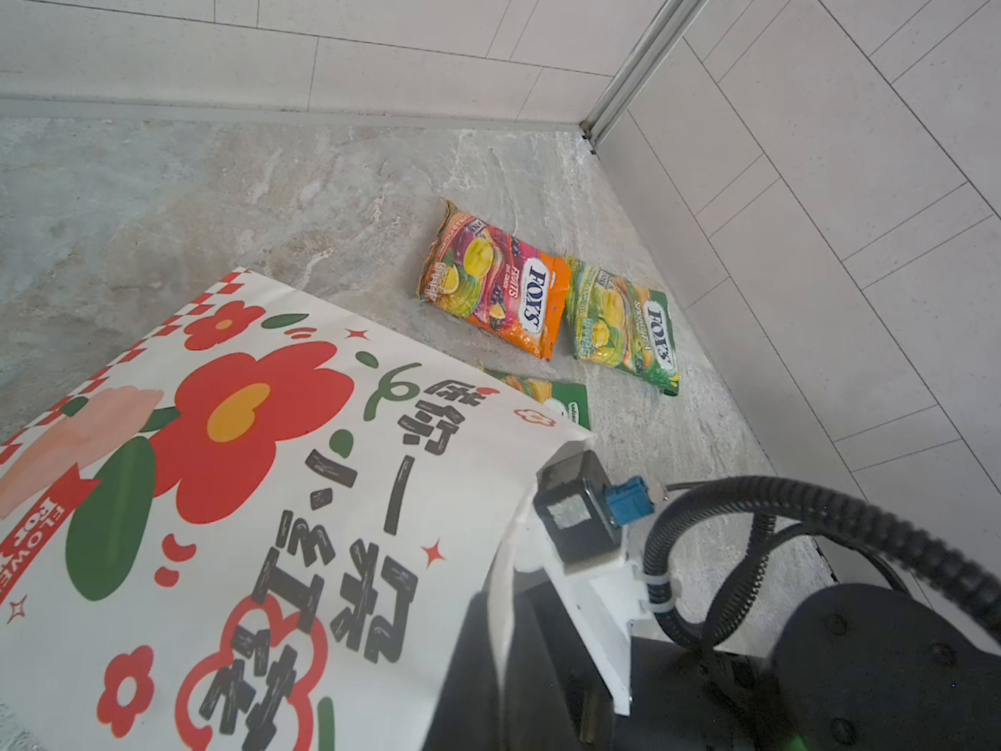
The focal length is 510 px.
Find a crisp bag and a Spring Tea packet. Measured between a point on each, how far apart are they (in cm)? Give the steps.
Crisp bag: pixel (490, 276), depth ≈ 56.8 cm
Spring Tea packet: pixel (621, 327), depth ≈ 63.1 cm
Difference across the image ≈ 17.1 cm
Depth difference = 63.1 − 56.8 = 6.3 cm
Total distance = √(difference across the image² + depth difference²) = √(17.1² + 6.3²) = 18.2 cm
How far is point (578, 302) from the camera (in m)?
0.621
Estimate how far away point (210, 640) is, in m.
0.179
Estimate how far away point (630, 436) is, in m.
0.574
